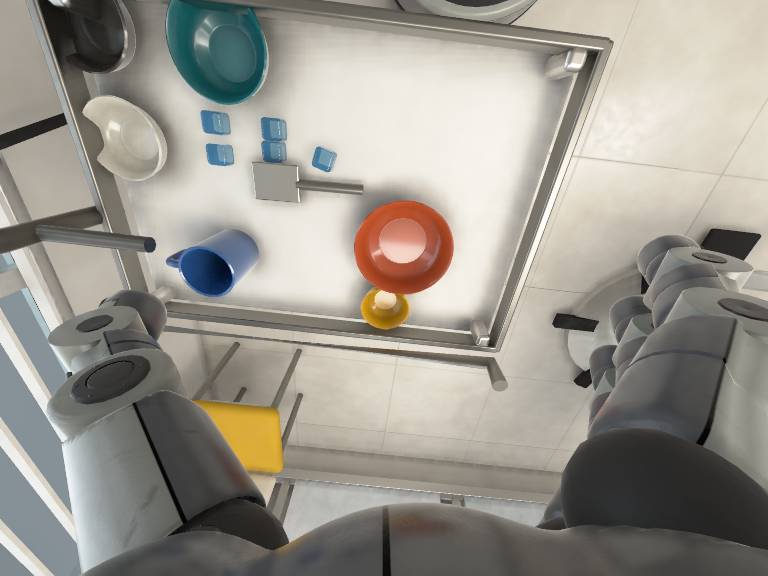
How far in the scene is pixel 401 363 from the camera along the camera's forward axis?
1.740 metres

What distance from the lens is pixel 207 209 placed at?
0.477 meters

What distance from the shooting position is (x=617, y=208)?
129.1 centimetres

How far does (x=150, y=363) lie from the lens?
0.298 ft

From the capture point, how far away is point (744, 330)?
0.064 m

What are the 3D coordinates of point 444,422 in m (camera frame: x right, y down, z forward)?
(0.402, 0.893, 1.963)

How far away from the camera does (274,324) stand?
514 millimetres

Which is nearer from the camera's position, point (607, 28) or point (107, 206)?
point (107, 206)

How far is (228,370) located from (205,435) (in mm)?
2017

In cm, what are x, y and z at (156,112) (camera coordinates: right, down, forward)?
(-32.0, -24.7, 41.5)

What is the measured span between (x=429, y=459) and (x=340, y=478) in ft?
2.146

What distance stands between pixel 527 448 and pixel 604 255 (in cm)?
143.4

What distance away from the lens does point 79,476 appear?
66 millimetres

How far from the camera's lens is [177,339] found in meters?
1.506

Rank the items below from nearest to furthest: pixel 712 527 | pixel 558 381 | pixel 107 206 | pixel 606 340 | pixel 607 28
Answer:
1. pixel 712 527
2. pixel 107 206
3. pixel 607 28
4. pixel 606 340
5. pixel 558 381

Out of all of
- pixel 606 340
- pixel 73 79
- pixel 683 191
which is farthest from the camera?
pixel 606 340

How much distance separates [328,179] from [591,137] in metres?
1.234

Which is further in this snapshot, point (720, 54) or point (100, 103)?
point (720, 54)

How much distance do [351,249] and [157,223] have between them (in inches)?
12.75

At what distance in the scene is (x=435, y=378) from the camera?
5.857ft

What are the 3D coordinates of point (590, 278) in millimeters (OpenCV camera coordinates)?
(1012, -47, 1448)

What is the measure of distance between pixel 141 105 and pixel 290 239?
26.4 cm
